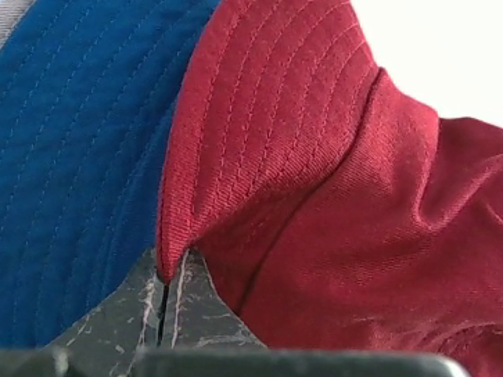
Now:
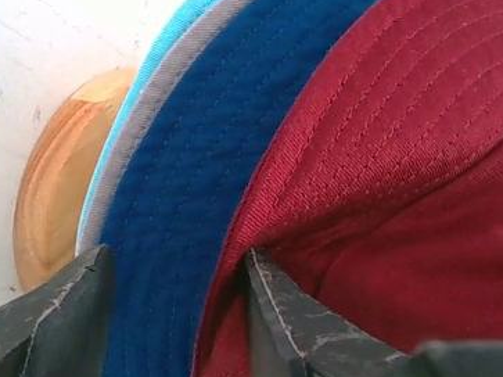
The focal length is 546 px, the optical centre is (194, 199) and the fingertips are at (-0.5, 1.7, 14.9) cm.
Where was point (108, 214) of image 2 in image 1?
out of view
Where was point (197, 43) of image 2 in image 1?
[0, 29]
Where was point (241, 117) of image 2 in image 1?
[60, 104]
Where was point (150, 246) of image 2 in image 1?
out of view
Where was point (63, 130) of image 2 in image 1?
out of view
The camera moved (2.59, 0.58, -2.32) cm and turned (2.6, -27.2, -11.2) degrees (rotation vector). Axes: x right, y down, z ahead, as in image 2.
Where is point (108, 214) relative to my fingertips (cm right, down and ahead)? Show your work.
Match in image 1: out of view, so can't triangulate
Estimated depth ~ 15.4 cm
Right of the camera = (x - centre x) * depth / focal length = (108 - 194) * 15.4 / 546 = -2.4 cm
Down from the camera = (y - centre y) * depth / focal length = (214 - 199) * 15.4 / 546 = 0.4 cm
Offset = (right, down, depth) - fingertips = (-2.4, 0.4, 15.4) - (-0.5, 1.7, 14.9) = (-1.9, -1.3, 0.5) cm
Between the fingers? maybe
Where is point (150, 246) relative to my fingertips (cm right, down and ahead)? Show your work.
Match in image 1: out of view, so can't triangulate
Estimated depth ~ 15.5 cm
Right of the camera = (x - centre x) * depth / focal length = (150 - 194) * 15.5 / 546 = -1.2 cm
Down from the camera = (y - centre y) * depth / focal length = (246 - 199) * 15.5 / 546 = 1.3 cm
Offset = (right, down, depth) - fingertips = (-1.2, 1.3, 15.5) - (-0.5, 1.7, 14.9) = (-0.7, -0.4, 0.6) cm
Between the fingers? maybe
